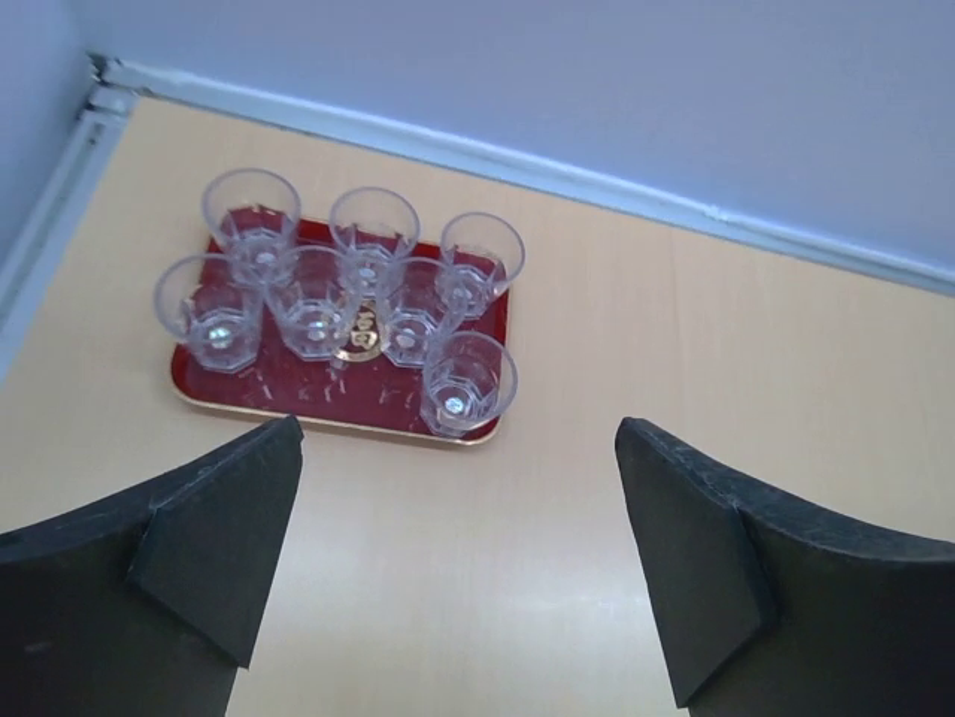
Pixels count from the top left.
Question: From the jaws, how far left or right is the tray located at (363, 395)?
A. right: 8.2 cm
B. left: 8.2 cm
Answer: B. left: 8.2 cm

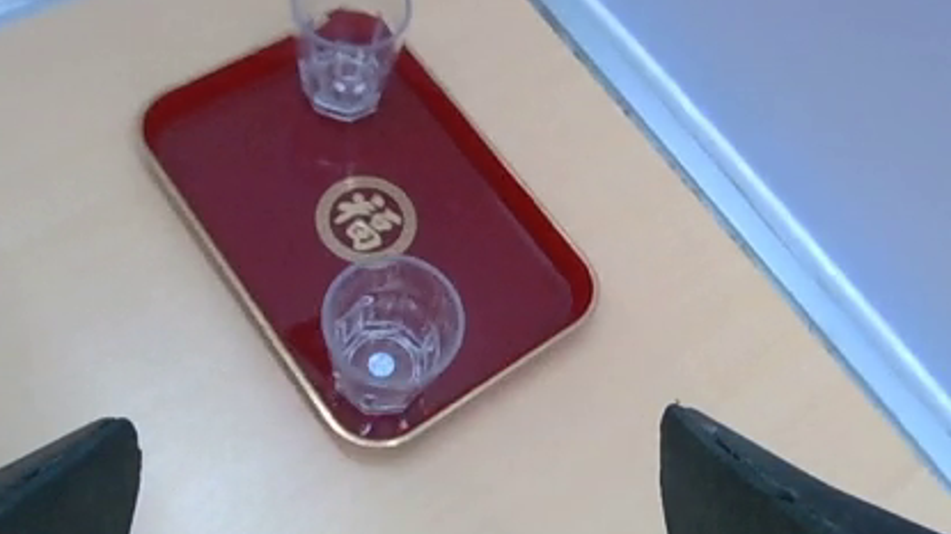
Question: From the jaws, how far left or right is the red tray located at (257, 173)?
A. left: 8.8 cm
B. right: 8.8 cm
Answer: A. left: 8.8 cm

